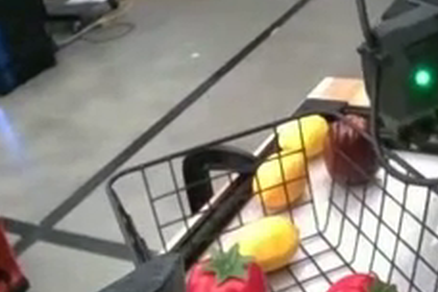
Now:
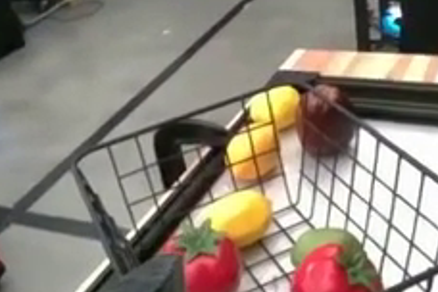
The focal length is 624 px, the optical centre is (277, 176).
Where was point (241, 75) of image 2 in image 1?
[270, 98]
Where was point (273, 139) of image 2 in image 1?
[303, 166]
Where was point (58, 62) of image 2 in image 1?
[88, 82]
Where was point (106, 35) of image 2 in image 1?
[136, 57]
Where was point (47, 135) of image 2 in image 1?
[75, 153]
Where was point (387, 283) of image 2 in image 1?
out of view
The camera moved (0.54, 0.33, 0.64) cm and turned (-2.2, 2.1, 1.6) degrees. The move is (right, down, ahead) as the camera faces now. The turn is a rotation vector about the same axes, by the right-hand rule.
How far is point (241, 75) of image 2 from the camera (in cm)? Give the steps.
In image 1: (270, 98)
Lens distortion: small
Without the rotation = (270, 98) rotated by (2.2, -2.1, -1.6) degrees = (244, 74)
Shift in x = 244 - 241 = 3 px, too small to triangulate
Depth by eye ~ 296.4 cm
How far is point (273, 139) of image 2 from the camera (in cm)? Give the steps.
In image 1: (303, 166)
Lens distortion: small
Without the rotation = (303, 166) rotated by (2.2, -2.1, -1.6) degrees = (280, 142)
Shift in x = 280 - 273 = 7 px, too small to triangulate
Depth by eye ~ 68.3 cm
